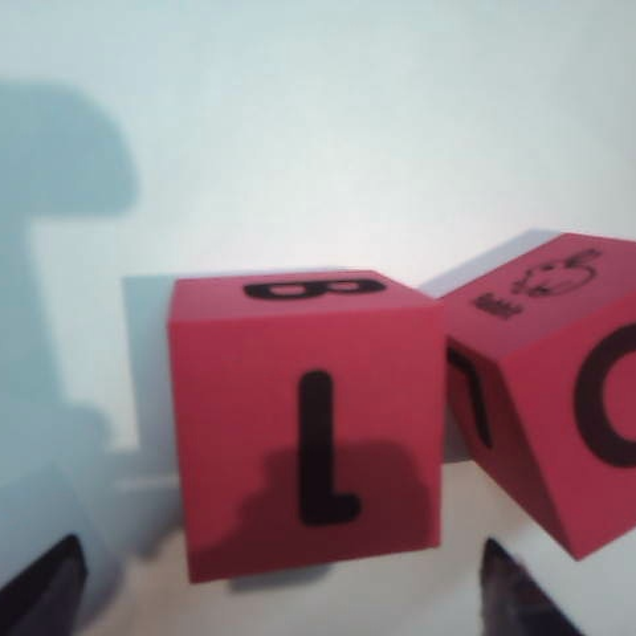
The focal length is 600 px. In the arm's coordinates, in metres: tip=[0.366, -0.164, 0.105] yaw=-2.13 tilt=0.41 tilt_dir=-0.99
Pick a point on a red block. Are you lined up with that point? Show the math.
Red block: at (308, 376)
Where the gripper would land: (270, 501)
Gap right in the image ≈ 0.006 m
Gap up in the image ≈ 0.024 m
Image right, in the arm's axes = (cos(yaw), sin(yaw)) = (cos(-2.13), sin(-2.13)) = (-0.531, -0.848)
Image up, in the arm's axes = (-sin(yaw), cos(yaw)) = (0.848, -0.531)
Move = gap right · image right + gap up · image up = 0.006 · (-0.531, -0.848) + 0.024 · (0.848, -0.531) = (0.017, -0.018) m
Target = tip + move = (0.366, -0.164) + (0.017, -0.018) = (0.383, -0.182) m
Length of the move = √(0.017² + (-0.018)²) = 0.025 m
Lined up (within 0.02 m)? 0.025 ≥ 0.02, so no
